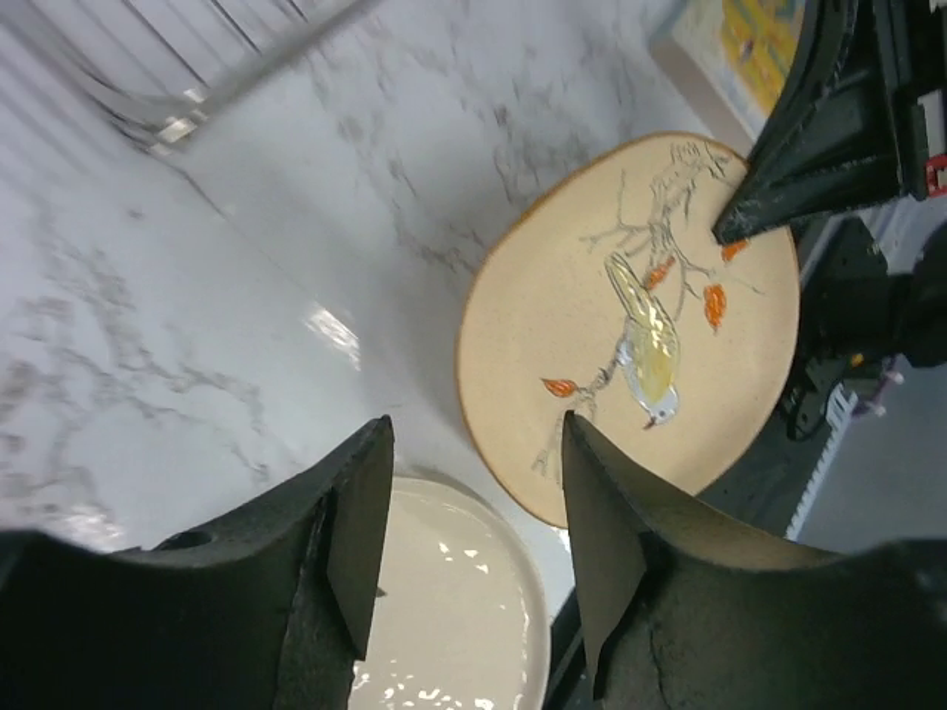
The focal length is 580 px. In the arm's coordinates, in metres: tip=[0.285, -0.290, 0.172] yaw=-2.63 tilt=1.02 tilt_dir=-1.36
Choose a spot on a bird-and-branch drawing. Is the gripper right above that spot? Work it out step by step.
Bird-and-branch drawing: pixel (645, 354)
Where the gripper would land: (335, 414)
Gap right in the image ≈ 0.143 m
Gap up in the image ≈ 0.031 m
Image right, in the arm's axes = (cos(yaw), sin(yaw)) = (cos(-2.63), sin(-2.63)) = (-0.872, -0.490)
Image up, in the arm's axes = (-sin(yaw), cos(yaw)) = (0.490, -0.872)
Move = gap right * image right + gap up * image up = 0.143 * (-0.872, -0.490) + 0.031 * (0.490, -0.872) = (-0.110, -0.097) m
Target = tip + move = (0.285, -0.290) + (-0.110, -0.097) = (0.175, -0.387) m
Distance to move = sqrt((-0.110)^2 + (-0.097)^2) = 0.147 m
Lined up (within 0.02 m)? 0.147 >= 0.02, so no
